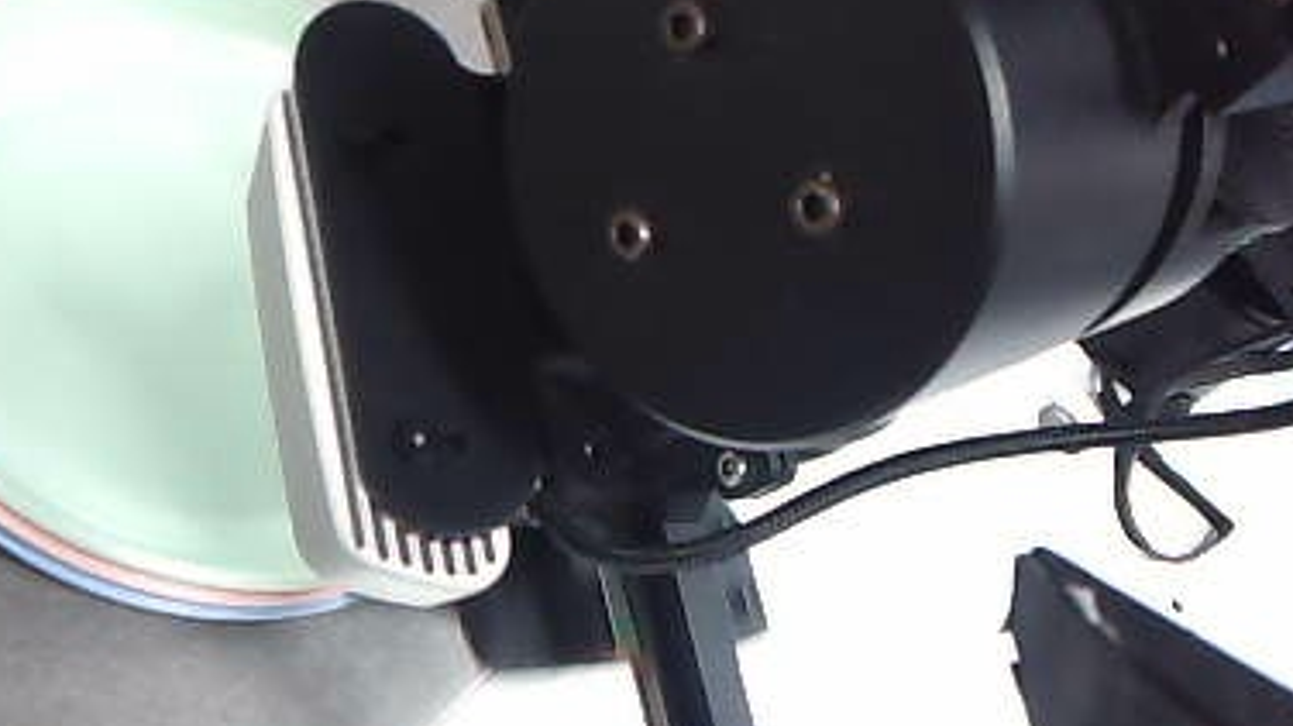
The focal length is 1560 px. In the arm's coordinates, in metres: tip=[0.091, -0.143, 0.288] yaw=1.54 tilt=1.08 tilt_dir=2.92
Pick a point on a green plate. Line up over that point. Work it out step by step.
Green plate: at (39, 184)
Spot straight below the gripper: below the image
Gap right in the image ≈ -0.042 m
Gap up in the image ≈ 0.242 m
Image right, in the arm's axes = (cos(yaw), sin(yaw)) = (cos(1.54), sin(1.54)) = (0.031, 1.000)
Image up, in the arm's axes = (-sin(yaw), cos(yaw)) = (-1.000, 0.031)
Move = gap right × image right + gap up × image up = -0.042 × (0.031, 1.000) + 0.242 × (-1.000, 0.031) = (-0.243, -0.034) m
Goal = tip + move = (0.091, -0.143) + (-0.243, -0.034) = (-0.152, -0.177) m
Length of the move = √((-0.243)² + (-0.034)²) = 0.245 m
Lined up to begin with (within 0.02 m)? 0.245 ≥ 0.02, so no
